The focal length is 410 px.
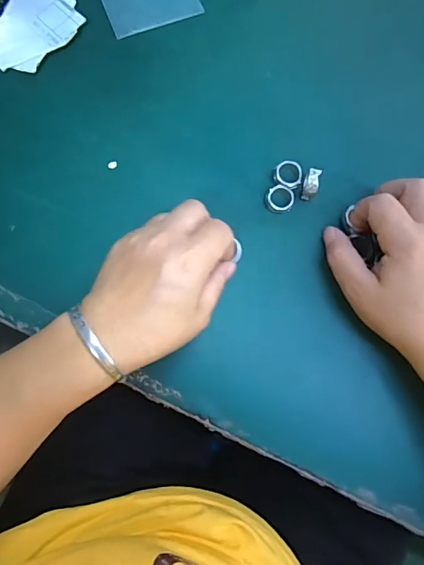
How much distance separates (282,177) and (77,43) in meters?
0.202

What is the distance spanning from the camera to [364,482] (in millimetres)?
301

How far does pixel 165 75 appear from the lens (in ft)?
1.068

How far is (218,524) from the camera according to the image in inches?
13.46

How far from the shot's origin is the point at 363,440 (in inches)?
12.01

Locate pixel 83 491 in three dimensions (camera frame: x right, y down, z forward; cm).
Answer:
(-12.1, 19.4, 38.9)

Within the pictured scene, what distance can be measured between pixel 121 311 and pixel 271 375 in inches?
4.95

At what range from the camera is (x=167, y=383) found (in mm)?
295

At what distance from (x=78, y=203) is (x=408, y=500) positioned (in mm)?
314

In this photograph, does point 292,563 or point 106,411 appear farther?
point 106,411

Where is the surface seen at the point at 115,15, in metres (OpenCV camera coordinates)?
(-0.082, -0.227, 0.327)

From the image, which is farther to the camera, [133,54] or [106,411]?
[106,411]

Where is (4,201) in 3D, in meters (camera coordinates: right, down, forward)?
(-0.159, -0.062, 0.300)

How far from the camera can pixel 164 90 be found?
1.061 ft

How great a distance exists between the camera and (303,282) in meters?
0.313

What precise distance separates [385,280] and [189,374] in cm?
14.8

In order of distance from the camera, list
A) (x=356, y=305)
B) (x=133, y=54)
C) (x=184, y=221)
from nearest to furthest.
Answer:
(x=184, y=221) < (x=356, y=305) < (x=133, y=54)

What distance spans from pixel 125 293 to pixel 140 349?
3.4 centimetres

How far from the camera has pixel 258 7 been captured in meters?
0.339

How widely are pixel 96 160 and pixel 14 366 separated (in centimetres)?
16.4

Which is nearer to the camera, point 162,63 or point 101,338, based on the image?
point 101,338

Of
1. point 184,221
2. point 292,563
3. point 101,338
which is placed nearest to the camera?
point 101,338

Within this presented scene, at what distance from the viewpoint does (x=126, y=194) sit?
0.313m
